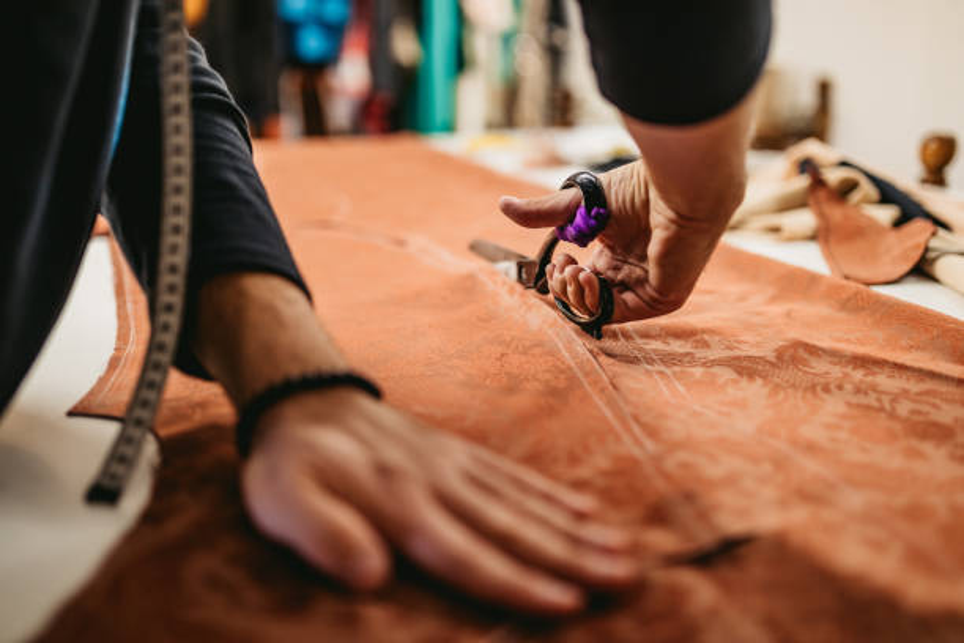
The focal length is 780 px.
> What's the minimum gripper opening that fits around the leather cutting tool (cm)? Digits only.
9.8
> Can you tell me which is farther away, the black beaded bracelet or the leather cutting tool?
leather cutting tool
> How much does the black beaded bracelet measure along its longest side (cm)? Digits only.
5.8
